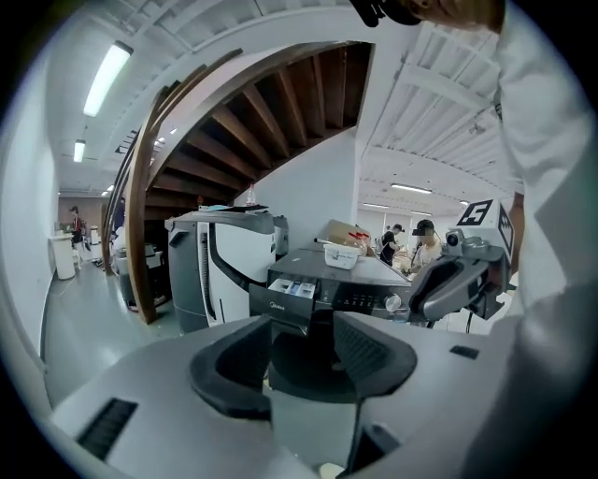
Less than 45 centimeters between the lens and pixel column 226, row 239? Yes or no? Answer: no
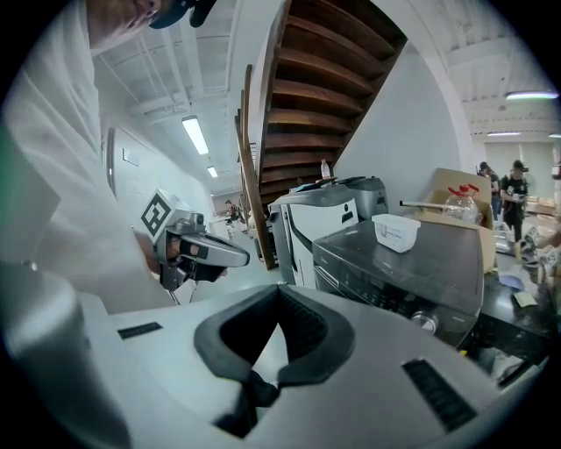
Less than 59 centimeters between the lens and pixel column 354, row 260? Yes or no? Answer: yes
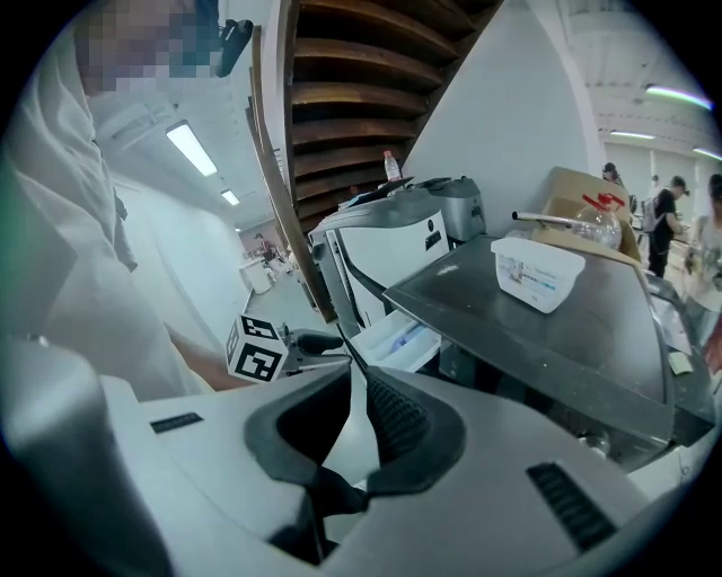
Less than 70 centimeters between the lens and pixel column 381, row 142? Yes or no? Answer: no
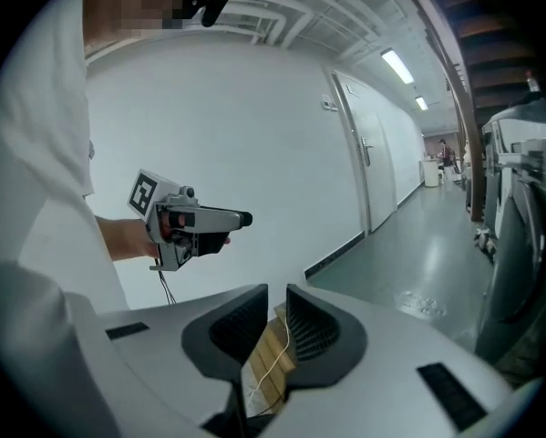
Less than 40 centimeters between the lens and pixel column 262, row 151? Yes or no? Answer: no
